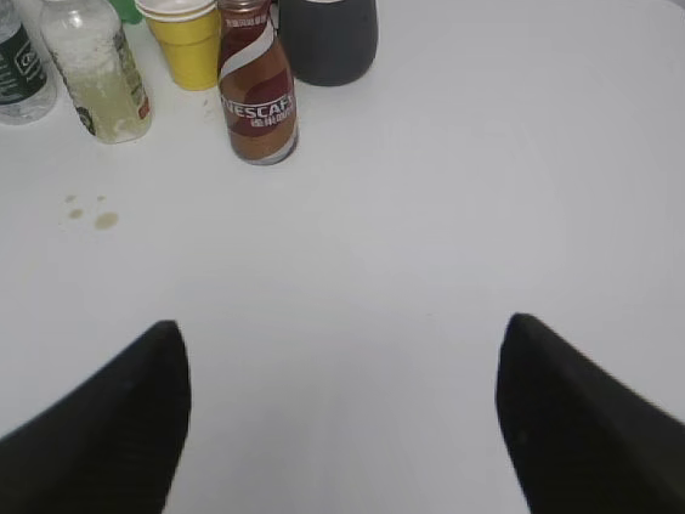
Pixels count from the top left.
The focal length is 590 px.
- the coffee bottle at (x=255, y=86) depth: 41.5 centimeters
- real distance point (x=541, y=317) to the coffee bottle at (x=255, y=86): 24.9 centimeters
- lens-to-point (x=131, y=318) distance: 39.6 centimeters
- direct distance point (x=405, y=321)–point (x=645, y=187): 22.0 centimeters
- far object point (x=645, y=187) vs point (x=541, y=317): point (x=645, y=187)
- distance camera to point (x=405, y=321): 39.0 centimeters
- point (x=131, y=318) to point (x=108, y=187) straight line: 12.2 centimeters
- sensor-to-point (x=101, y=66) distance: 43.3 centimeters
